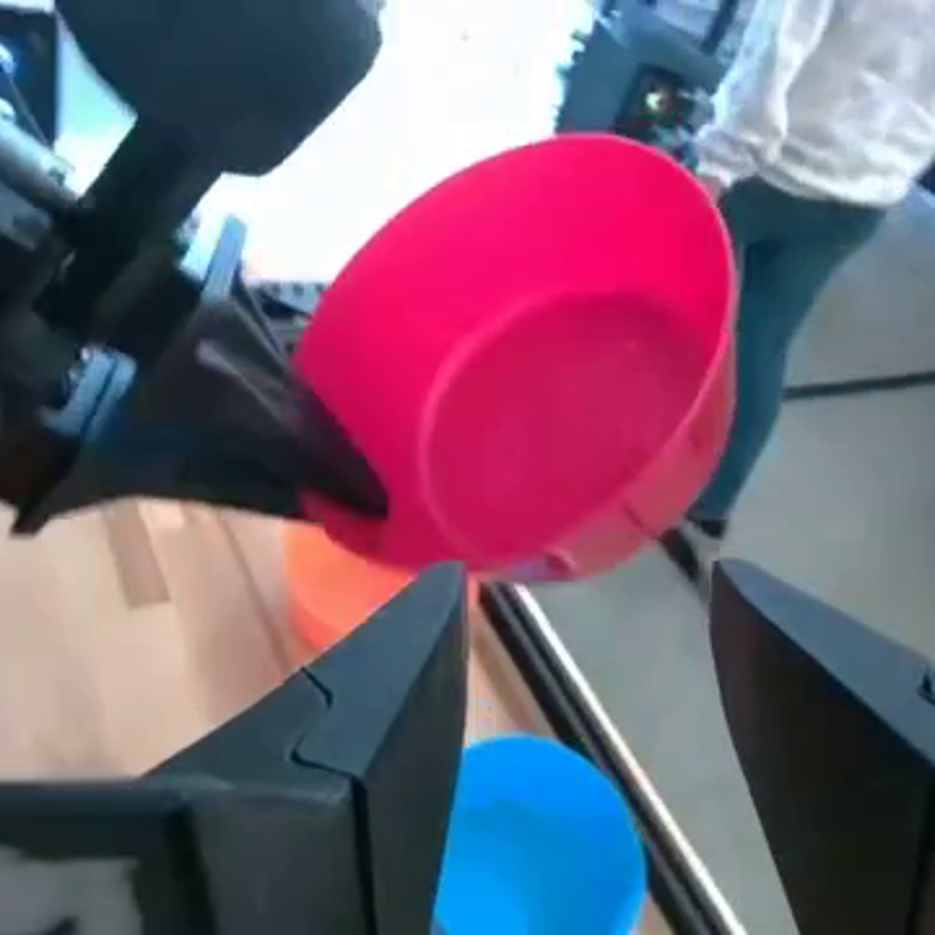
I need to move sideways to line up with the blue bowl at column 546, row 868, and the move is 0.2 centimetres left.
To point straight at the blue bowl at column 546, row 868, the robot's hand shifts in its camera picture down.
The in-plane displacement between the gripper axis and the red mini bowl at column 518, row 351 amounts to 1.4 centimetres left and 0.0 centimetres up.
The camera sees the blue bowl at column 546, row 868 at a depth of 44.5 centimetres.
